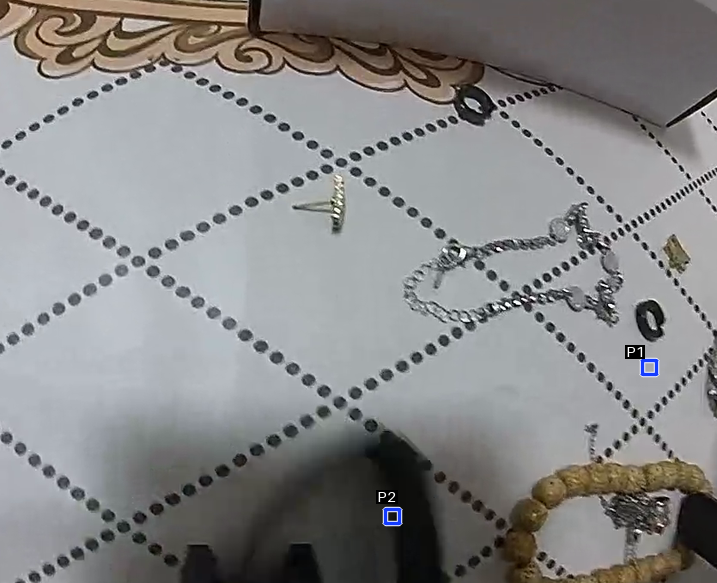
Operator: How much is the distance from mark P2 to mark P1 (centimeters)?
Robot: Around 10.6 cm
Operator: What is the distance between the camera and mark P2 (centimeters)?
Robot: Around 12.7 cm
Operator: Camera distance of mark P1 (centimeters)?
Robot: Around 16.3 cm
